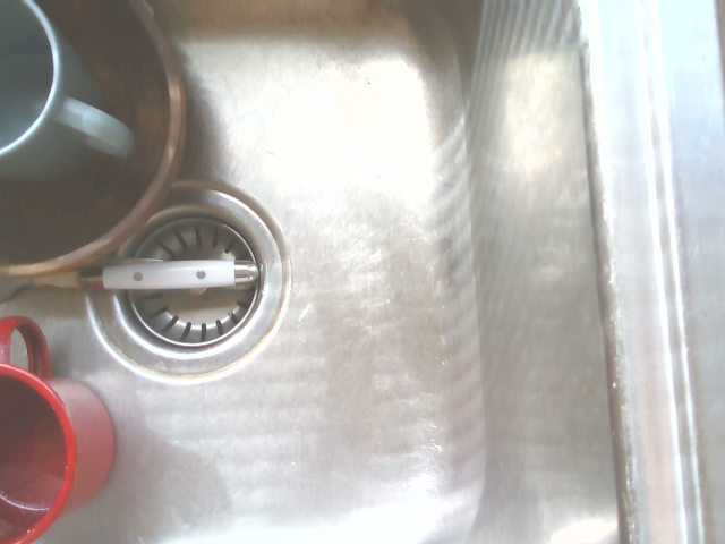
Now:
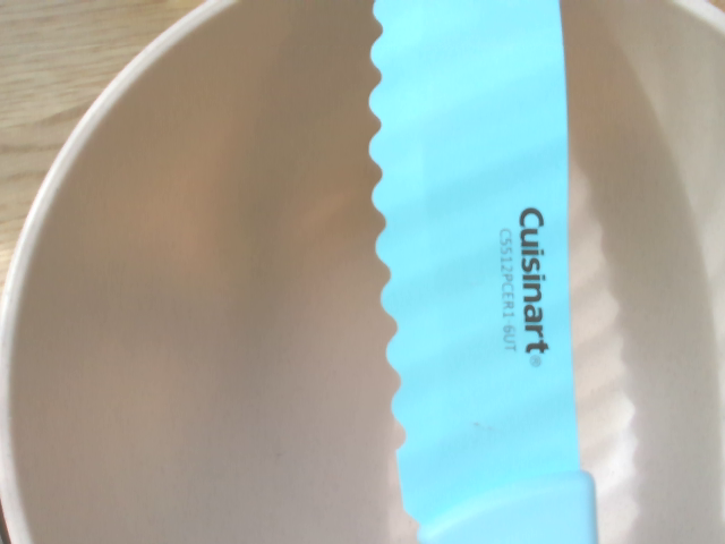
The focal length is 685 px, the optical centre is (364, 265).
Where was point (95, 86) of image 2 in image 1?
out of view
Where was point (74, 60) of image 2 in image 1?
out of view
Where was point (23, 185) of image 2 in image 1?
out of view
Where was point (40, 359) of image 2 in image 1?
out of view
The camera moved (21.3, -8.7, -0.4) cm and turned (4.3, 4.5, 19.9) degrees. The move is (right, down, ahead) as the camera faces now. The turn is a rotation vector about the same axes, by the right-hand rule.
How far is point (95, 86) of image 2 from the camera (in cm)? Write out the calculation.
Same point in image 1: out of view, so can't triangulate
Estimated depth ≈ 25.2 cm
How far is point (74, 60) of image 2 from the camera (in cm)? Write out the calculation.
Same point in image 1: out of view, so can't triangulate
Estimated depth ≈ 25.2 cm
